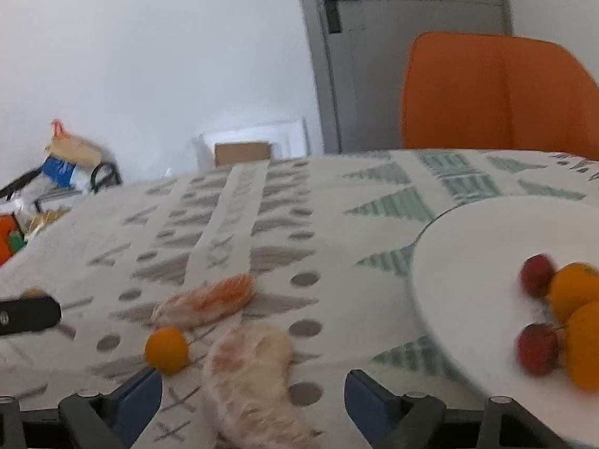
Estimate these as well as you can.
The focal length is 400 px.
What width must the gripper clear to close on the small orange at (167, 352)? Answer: Approx. 2.4 centimetres.
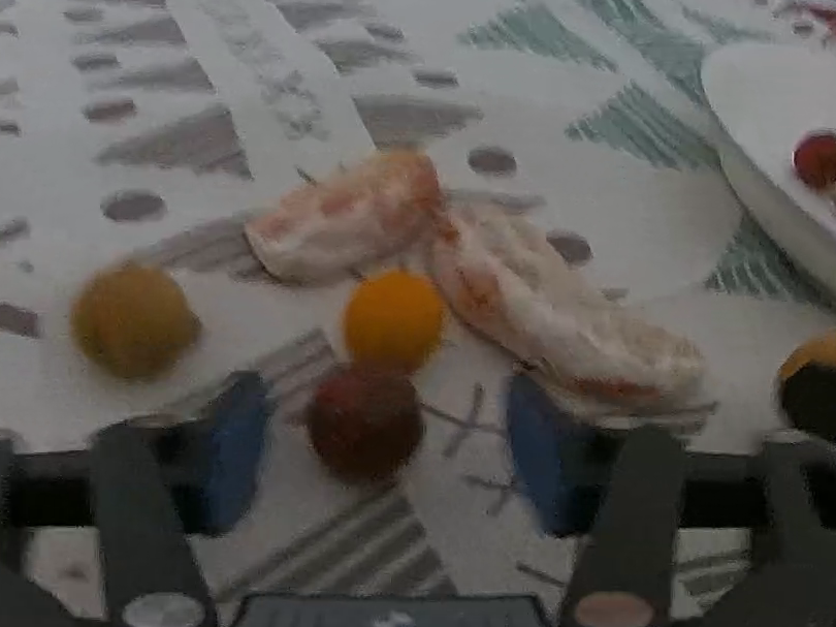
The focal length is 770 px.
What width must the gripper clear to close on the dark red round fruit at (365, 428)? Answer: Approx. 2.4 centimetres.
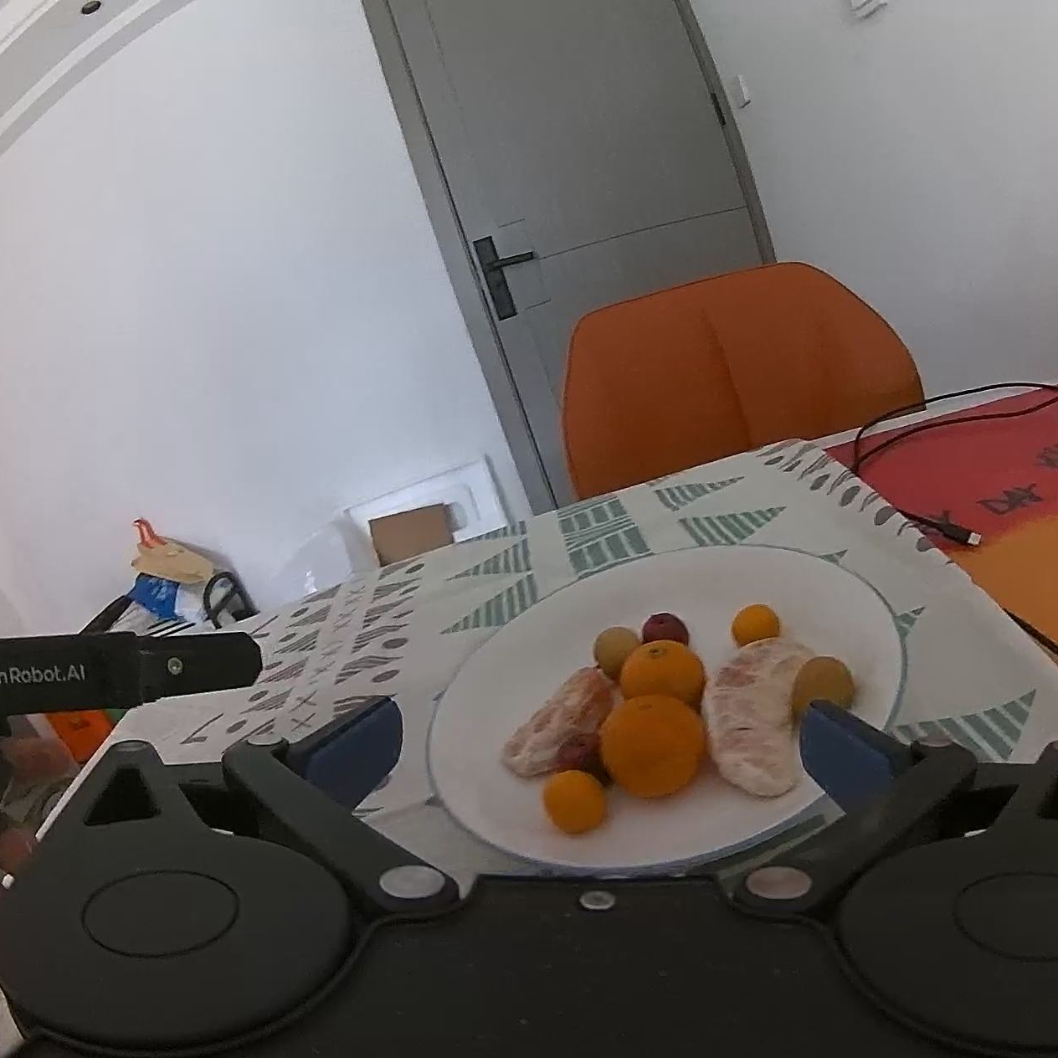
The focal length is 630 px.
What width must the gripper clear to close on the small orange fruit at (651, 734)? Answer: Approx. 4.0 centimetres.
